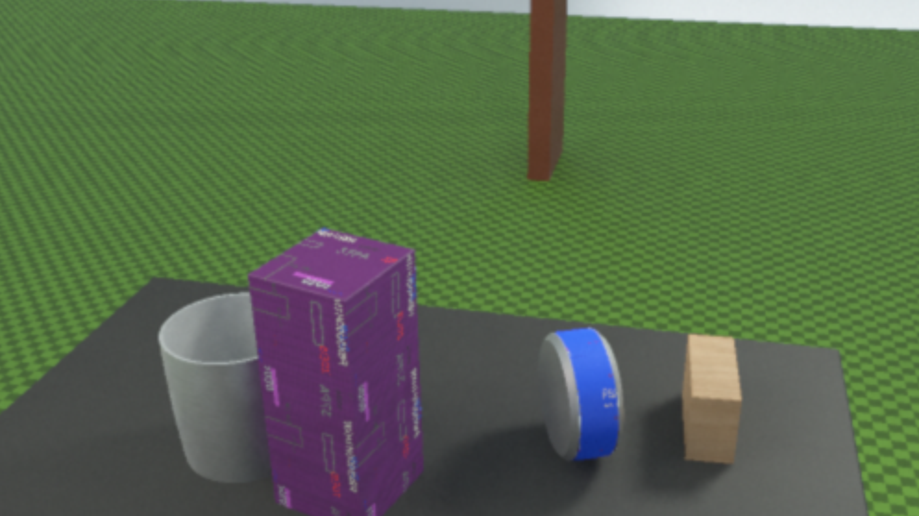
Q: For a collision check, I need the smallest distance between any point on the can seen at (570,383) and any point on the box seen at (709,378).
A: 49 mm.
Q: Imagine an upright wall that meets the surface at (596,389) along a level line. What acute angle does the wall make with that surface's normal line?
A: 53 degrees.
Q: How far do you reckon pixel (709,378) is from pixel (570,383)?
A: 105 mm.
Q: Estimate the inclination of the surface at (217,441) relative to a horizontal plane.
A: 86 degrees.
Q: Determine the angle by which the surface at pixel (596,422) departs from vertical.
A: 8 degrees.
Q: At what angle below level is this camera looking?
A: 26 degrees.
